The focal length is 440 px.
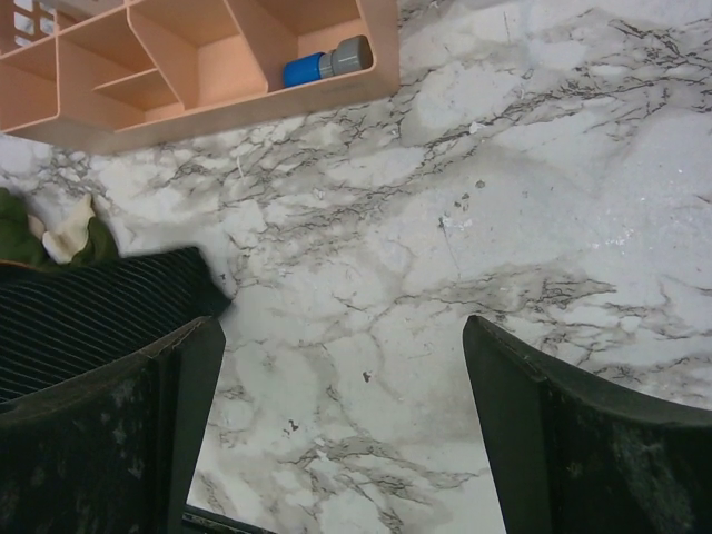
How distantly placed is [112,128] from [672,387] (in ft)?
1.462

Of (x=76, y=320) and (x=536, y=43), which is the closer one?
(x=536, y=43)

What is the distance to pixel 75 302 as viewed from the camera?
29.6 centimetres

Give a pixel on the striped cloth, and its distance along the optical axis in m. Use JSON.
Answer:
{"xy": [99, 318], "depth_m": 0.307}

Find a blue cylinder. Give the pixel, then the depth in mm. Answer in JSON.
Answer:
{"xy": [306, 69], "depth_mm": 301}

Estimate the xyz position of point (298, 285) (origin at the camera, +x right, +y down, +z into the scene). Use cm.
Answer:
(-4.8, 1.2, 34.3)

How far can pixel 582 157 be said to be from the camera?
0.845 feet

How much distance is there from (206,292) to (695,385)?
0.346 metres

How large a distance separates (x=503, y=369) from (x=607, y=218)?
0.190 m

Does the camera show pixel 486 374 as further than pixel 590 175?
No

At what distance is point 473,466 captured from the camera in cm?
28.7

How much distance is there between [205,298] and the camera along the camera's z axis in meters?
0.370

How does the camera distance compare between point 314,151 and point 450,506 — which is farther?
point 314,151

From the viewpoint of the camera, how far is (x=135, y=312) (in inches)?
12.85

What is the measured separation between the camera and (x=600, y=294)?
255mm

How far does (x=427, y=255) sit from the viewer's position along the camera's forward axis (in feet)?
0.979

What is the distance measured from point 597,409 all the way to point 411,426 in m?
0.253

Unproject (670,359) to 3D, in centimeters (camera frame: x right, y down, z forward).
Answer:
(17.3, 5.0, 24.0)

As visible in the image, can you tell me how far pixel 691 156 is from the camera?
0.771ft
